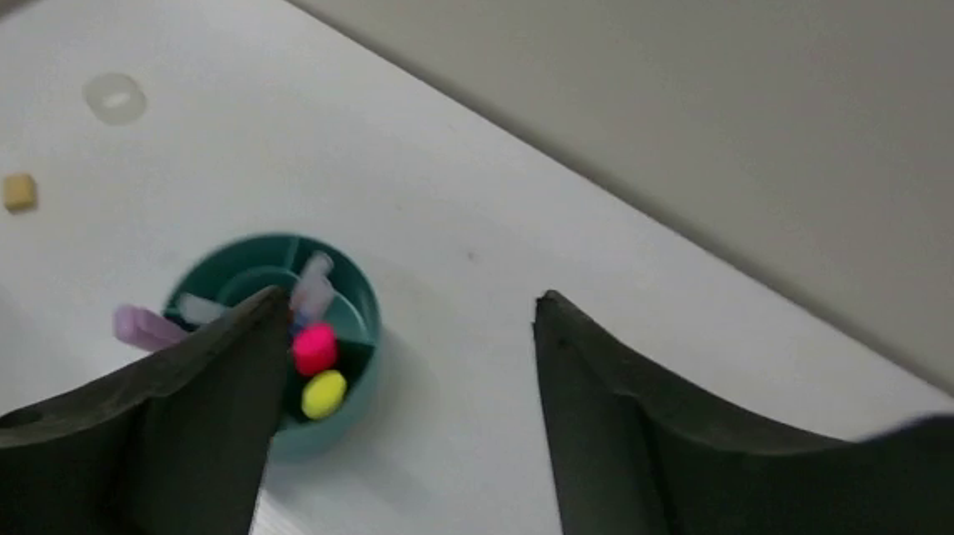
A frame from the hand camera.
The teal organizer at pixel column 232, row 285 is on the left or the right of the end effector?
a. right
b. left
b
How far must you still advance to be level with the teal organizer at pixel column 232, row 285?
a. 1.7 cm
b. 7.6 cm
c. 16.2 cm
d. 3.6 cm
c
